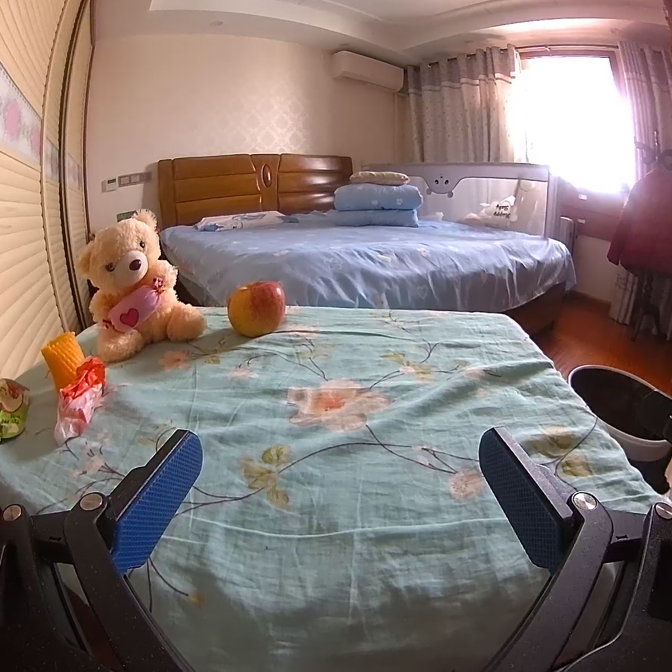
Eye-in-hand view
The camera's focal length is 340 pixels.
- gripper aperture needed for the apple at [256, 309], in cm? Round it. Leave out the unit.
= 9
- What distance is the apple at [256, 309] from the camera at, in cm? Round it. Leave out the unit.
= 48
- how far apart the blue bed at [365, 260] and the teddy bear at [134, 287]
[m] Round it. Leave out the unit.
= 0.53
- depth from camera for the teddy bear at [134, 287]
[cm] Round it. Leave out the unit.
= 42
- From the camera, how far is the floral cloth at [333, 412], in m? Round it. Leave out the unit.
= 0.33
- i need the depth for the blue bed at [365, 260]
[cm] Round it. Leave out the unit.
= 79
